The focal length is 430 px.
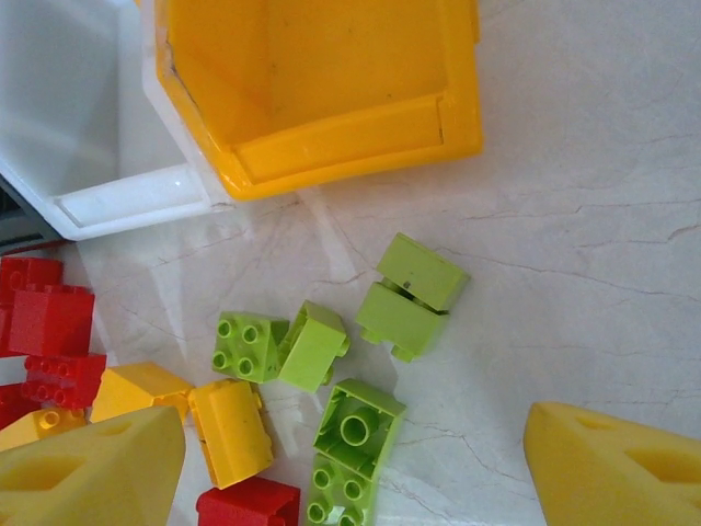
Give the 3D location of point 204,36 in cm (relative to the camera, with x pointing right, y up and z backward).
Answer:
(-6.3, 10.2, -19.2)

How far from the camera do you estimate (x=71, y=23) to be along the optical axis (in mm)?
266

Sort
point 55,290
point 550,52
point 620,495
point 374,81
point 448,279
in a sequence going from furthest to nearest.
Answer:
1. point 55,290
2. point 374,81
3. point 550,52
4. point 448,279
5. point 620,495

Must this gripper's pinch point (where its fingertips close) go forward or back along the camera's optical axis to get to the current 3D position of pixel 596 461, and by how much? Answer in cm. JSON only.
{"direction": "back", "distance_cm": 2.6}

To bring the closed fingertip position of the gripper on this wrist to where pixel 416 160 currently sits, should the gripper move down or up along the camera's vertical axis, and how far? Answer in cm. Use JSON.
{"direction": "up", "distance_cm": 7.9}

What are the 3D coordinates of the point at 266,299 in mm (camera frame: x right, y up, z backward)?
(-43, -19, -238)

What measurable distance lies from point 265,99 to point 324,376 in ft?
0.49

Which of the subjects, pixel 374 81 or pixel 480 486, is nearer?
pixel 480 486

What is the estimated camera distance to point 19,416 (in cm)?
28.0

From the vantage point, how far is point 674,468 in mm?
70

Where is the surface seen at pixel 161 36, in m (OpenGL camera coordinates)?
(-0.075, 0.093, -0.173)

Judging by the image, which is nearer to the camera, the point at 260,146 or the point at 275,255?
the point at 260,146

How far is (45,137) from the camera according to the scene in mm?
242

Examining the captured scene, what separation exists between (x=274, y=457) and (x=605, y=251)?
0.617ft

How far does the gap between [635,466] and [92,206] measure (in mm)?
260

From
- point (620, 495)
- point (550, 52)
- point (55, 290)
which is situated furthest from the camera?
point (55, 290)

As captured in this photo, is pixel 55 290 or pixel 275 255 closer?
pixel 275 255

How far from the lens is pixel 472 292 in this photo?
0.648 ft

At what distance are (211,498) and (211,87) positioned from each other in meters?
0.19

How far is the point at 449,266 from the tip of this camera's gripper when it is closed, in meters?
0.10

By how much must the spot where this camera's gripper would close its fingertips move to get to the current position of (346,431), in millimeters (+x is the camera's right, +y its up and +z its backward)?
(-1, -39, -99)

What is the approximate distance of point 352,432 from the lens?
0.19 m

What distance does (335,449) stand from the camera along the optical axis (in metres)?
0.19

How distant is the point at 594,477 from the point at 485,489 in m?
0.14

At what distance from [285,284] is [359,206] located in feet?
0.19

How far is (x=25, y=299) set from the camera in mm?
266

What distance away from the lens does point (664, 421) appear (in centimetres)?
16.6
